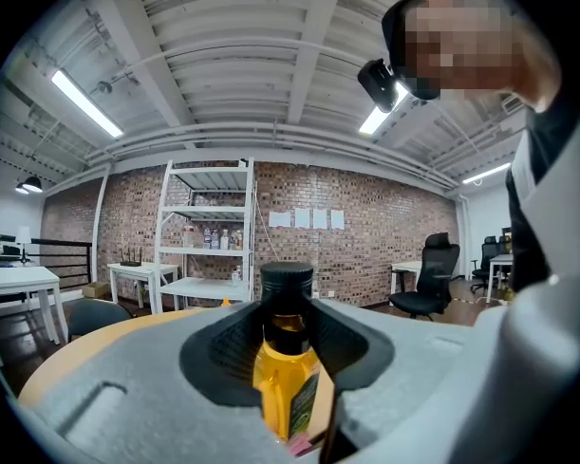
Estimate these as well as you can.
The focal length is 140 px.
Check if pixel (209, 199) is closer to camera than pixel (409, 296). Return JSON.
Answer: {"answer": false}
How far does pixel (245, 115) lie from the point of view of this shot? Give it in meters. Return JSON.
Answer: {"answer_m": 1.76}
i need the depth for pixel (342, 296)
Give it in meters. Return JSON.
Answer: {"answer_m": 2.09}
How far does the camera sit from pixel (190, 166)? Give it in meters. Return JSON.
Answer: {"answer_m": 1.92}
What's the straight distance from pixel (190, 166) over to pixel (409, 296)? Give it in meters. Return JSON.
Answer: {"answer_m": 3.50}
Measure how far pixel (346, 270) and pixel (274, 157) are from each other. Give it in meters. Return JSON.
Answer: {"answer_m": 2.11}
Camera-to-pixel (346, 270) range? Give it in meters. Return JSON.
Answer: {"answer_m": 2.14}
